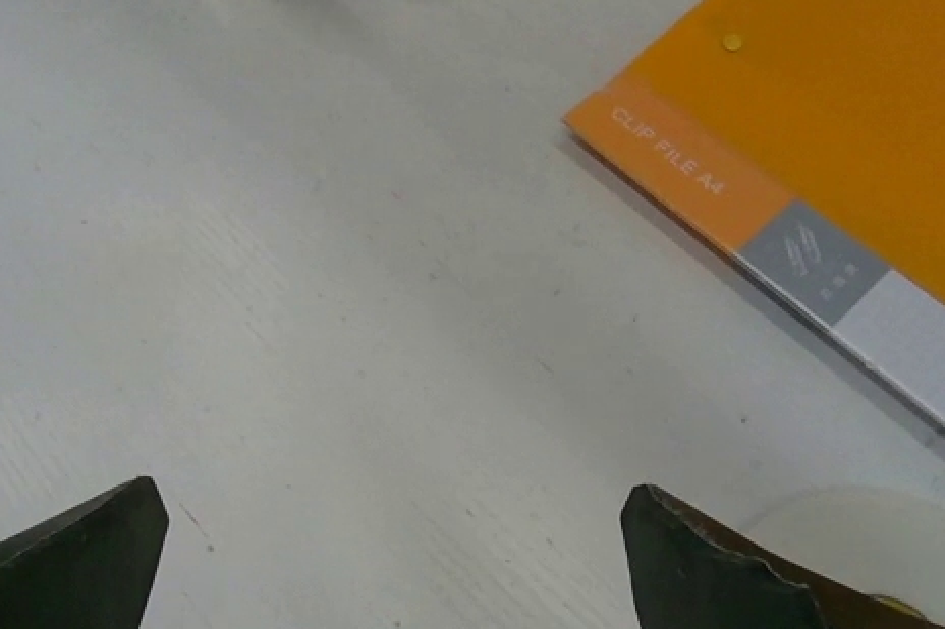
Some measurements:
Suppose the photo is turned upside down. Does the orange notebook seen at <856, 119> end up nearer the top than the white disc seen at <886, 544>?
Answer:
no
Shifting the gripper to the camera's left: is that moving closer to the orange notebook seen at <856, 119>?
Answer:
no
